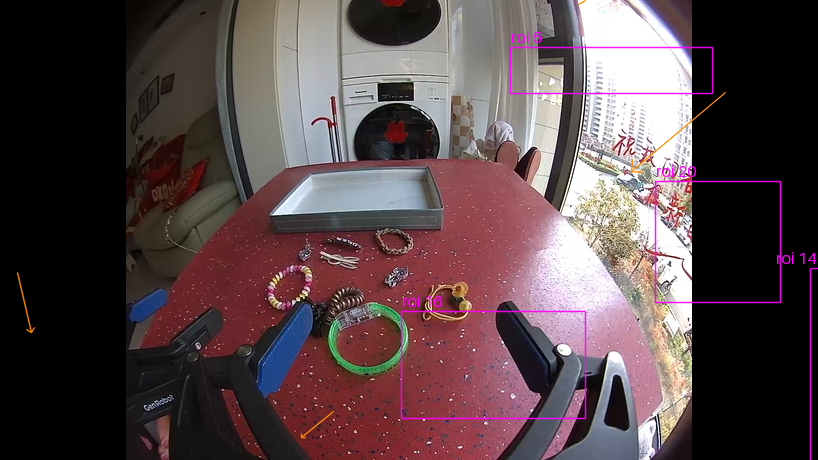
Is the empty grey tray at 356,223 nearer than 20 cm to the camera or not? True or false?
false

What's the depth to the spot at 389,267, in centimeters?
27.3 cm

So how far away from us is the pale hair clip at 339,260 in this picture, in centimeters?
28.2 cm

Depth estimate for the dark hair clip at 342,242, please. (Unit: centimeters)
30.2 cm

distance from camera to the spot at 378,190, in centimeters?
45.2 cm

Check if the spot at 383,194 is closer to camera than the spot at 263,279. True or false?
false

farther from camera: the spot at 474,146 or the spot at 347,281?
the spot at 474,146

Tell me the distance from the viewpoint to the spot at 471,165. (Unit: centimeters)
61.5 cm

